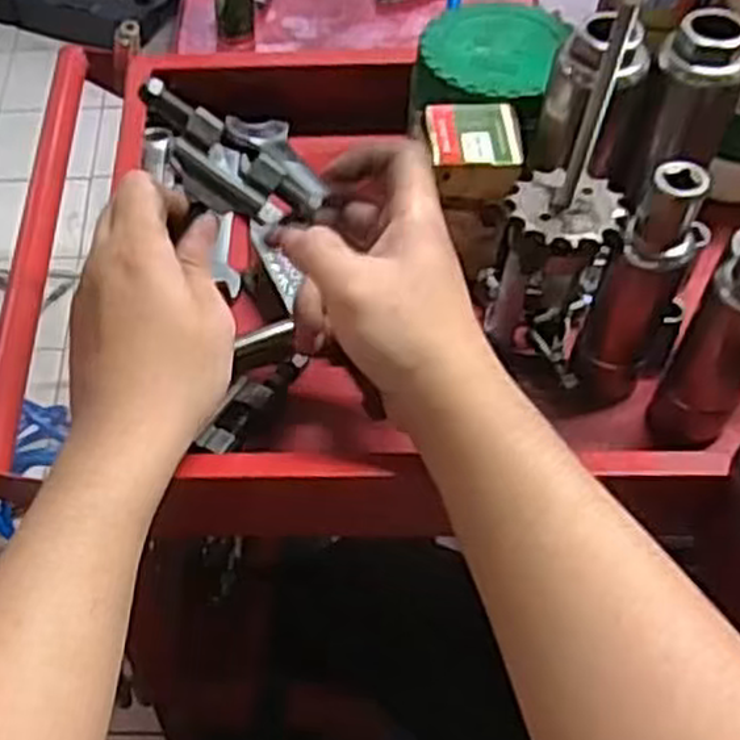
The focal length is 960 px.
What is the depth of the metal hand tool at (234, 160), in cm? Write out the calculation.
Edge pixels: (146, 125), (329, 203)
Real span across the line of sight ~ 9.9 cm
Span in pixels = sqrt((329 - 146)**2 + (203 - 125)**2) = 199 px
Depth = focal length * real span / span in pixels = 960 * 9.9 / 199 = 47.8 cm
